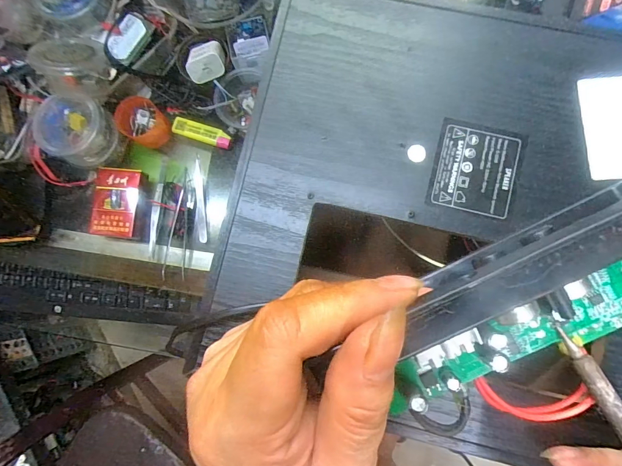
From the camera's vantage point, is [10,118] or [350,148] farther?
[10,118]

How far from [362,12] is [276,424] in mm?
231

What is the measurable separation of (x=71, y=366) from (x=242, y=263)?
1220 mm

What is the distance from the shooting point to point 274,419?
10.9 centimetres

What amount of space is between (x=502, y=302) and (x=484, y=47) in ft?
0.559

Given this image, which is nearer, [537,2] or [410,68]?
[410,68]

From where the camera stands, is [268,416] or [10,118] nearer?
[268,416]

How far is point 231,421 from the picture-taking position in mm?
111

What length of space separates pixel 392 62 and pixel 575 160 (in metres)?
0.119

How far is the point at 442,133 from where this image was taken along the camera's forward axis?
0.217 m

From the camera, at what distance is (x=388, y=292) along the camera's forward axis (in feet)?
0.387

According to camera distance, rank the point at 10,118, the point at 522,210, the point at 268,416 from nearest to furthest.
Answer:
the point at 268,416, the point at 522,210, the point at 10,118

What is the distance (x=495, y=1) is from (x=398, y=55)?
364mm

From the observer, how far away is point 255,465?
0.369 ft

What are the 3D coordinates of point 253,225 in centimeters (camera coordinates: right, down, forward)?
(-3.4, -0.4, 21.9)

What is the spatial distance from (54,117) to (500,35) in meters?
0.471

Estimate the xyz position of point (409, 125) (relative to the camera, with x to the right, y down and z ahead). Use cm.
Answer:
(5.8, -6.4, 22.0)

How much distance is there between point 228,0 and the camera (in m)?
0.461

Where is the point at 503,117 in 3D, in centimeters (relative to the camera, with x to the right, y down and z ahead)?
(11.3, -6.8, 21.7)

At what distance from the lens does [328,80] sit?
225mm

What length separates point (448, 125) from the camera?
0.218 m

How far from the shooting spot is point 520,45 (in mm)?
222

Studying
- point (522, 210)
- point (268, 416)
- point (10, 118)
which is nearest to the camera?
point (268, 416)
